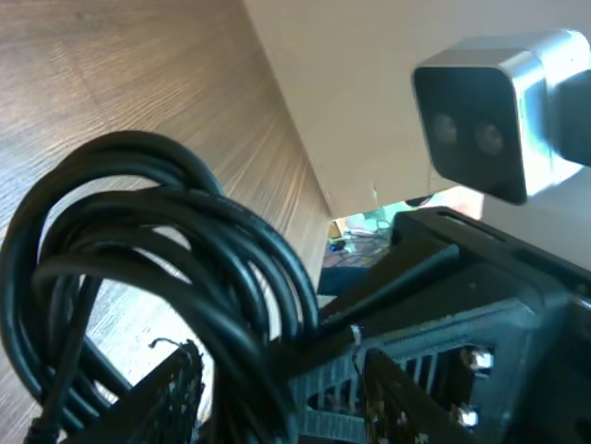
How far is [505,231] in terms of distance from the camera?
0.465ft

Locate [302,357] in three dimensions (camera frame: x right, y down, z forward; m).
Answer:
(0.002, 0.037, 0.110)

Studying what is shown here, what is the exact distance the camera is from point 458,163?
12.6 cm

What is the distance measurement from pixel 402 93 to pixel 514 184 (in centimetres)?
68.1

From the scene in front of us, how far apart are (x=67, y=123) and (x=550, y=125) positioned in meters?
0.323

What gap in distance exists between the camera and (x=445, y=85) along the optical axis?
0.115 m

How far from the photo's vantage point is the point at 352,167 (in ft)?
2.764

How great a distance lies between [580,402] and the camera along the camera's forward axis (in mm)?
117

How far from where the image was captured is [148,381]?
7.0 centimetres

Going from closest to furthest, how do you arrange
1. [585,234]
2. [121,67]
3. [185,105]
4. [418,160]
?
[585,234] < [121,67] < [185,105] < [418,160]

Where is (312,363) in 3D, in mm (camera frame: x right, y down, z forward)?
(4, 38, 107)

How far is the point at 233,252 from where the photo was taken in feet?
0.330

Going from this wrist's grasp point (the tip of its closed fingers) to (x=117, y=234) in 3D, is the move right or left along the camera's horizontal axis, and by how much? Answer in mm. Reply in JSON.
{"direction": "left", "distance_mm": 41}

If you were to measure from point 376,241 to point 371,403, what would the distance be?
2497 mm

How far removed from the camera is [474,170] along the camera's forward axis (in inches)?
4.80

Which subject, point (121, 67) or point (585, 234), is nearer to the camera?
point (585, 234)

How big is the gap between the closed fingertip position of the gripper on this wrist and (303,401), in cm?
2.1

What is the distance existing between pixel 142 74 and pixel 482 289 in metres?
0.398

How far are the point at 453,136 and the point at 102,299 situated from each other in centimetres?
28.0

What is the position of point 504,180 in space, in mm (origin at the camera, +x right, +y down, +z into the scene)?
(58, -12, 113)

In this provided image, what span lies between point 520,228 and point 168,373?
121 mm

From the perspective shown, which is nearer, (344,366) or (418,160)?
(344,366)

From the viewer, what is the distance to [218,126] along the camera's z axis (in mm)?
527

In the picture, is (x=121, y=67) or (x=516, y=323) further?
(x=121, y=67)

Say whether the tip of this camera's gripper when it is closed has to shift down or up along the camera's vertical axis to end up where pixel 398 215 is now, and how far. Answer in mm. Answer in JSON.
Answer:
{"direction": "up", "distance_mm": 37}

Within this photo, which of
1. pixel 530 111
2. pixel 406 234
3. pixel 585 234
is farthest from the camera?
pixel 406 234

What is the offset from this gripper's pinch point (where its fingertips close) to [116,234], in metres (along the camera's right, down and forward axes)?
(-0.042, -0.031, 0.004)
